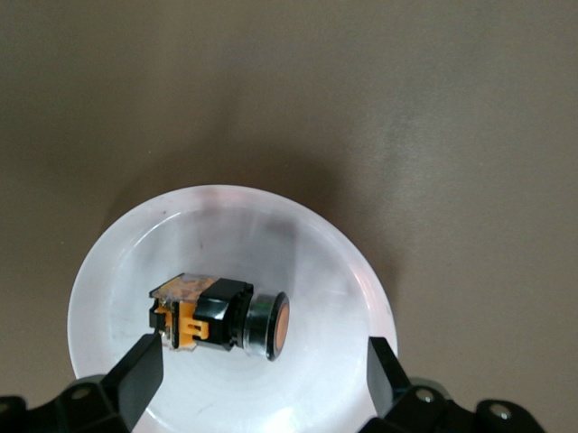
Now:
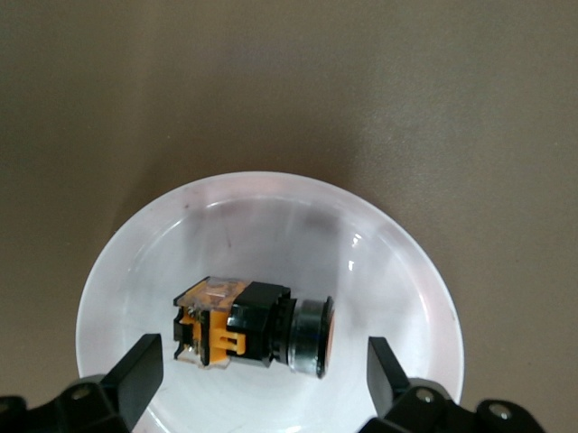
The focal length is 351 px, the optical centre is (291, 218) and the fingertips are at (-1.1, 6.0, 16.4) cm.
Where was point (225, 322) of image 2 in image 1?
[191, 312]
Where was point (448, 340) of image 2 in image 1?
[386, 331]
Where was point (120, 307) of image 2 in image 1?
[107, 298]
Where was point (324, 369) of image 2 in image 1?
[273, 353]
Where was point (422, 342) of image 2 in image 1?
[365, 332]
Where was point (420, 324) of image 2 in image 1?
[363, 317]
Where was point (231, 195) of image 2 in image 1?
[203, 203]
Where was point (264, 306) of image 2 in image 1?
[225, 299]
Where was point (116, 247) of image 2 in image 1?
[104, 246]
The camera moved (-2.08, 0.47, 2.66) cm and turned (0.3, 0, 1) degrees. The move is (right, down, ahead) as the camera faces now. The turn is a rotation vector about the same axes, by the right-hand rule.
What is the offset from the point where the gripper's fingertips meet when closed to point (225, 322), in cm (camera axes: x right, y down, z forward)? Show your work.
Match in image 1: (191, 312)
Lens distortion: small
With the camera's turn undone = (191, 312) rotated by (-0.3, 0, -1) degrees = (193, 316)
Parallax in x = 193 - 225 = -32 px
Pixels from centre = 193 - 291 = -98 px
Depth = (focal length * move right - pixels from centre * move ahead) / parallax = (351 * (-2.08) - (-98) * 2.66) / (-32) = (-730.08 - (-260.68)) / (-32) = -469.4 / (-32) = 14.7 cm
Right of the camera = (x - centre x) * depth / focal length = (225 - 291) * 14.7 / 351 = -2.8 cm
Down from the camera = (y - centre y) * depth / focal length = (322 - 218) * 14.7 / 351 = 4.4 cm
From the fingertips = (right, down, depth) - fingertips = (-2.8, 4.4, 14.7) - (-1.1, 6.0, 16.4) = (-1.7, -1.6, -1.7) cm
Between the fingers? maybe
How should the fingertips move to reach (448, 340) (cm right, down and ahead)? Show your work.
Match in image 1: (386, 331)
Lens distortion: small
With the camera's turn undone = (386, 331) rotated by (-0.3, 0, -1) degrees = (388, 331)
Parallax in x = 388 - 448 = -60 px
Pixels from centre = 388 - 291 = 97 px
Depth = (focal length * move right - pixels from centre * move ahead) / parallax = (351 * (-2.08) - 97 * 2.66) / (-60) = (-730.08 - 258.02) / (-60) = -988.1 / (-60) = 16.5 cm
Right of the camera = (x - centre x) * depth / focal length = (448 - 291) * 16.5 / 351 = 7.4 cm
Down from the camera = (y - centre y) * depth / focal length = (340 - 218) * 16.5 / 351 = 5.7 cm
From the fingertips = (right, down, depth) - fingertips = (7.4, 5.7, 16.5) - (-1.1, 6.0, 16.4) = (8.5, -0.3, 0.1) cm
Between the fingers? no
